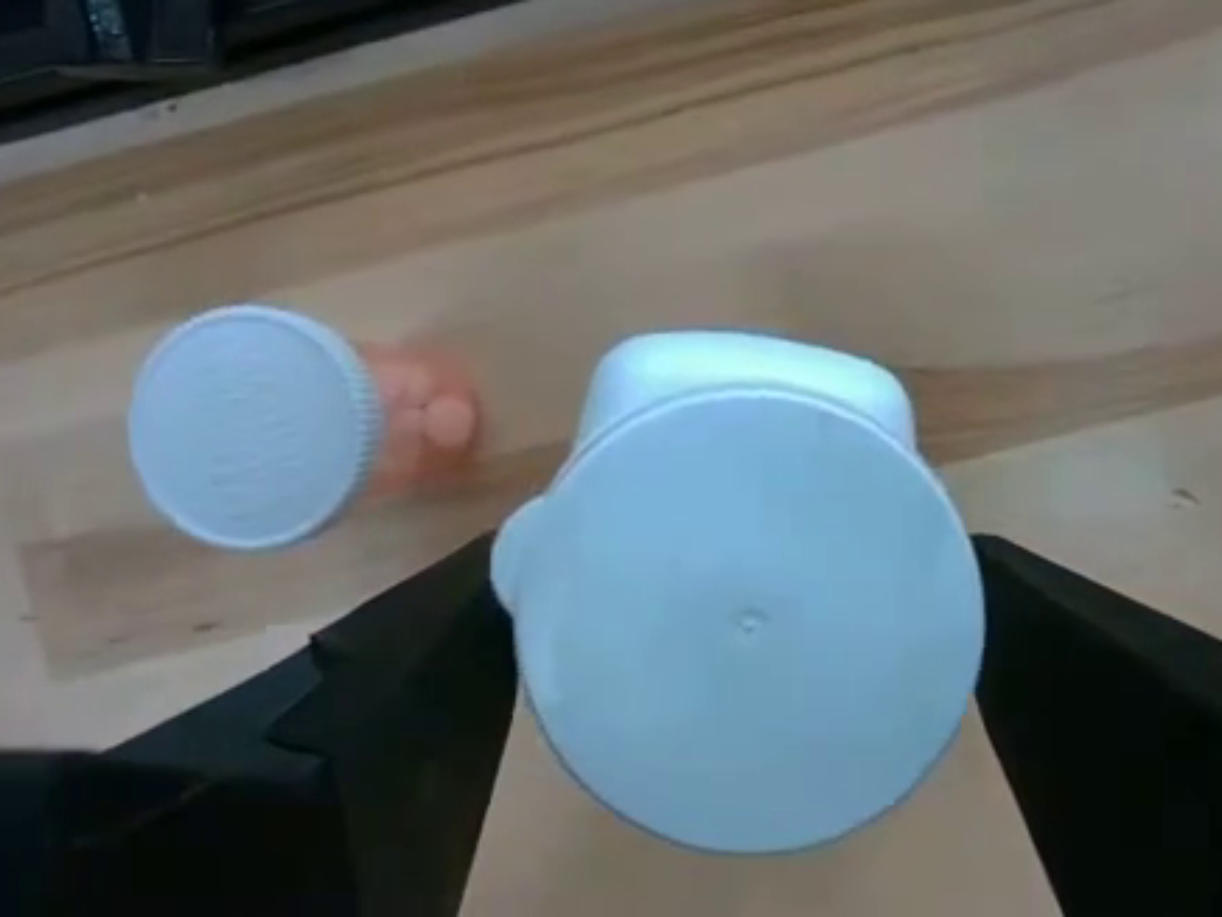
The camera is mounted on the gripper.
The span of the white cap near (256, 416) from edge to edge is 1.0 in.
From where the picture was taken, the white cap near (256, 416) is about 3.7 in away.
